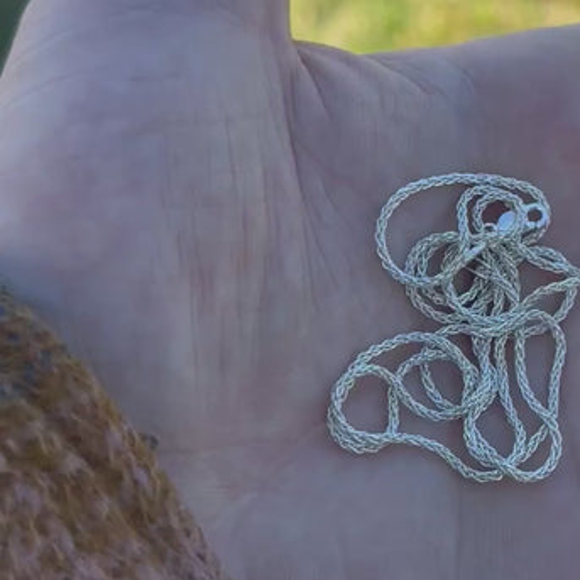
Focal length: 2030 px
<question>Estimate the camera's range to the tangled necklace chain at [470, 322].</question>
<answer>Approx. 28.7 cm</answer>
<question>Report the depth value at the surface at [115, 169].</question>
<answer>Approx. 27.1 cm</answer>
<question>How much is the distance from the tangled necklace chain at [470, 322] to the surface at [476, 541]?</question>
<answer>Approx. 3.2 cm</answer>
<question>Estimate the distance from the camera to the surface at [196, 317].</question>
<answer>Approx. 27.2 cm</answer>
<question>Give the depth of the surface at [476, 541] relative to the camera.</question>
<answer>Approx. 27.5 cm</answer>
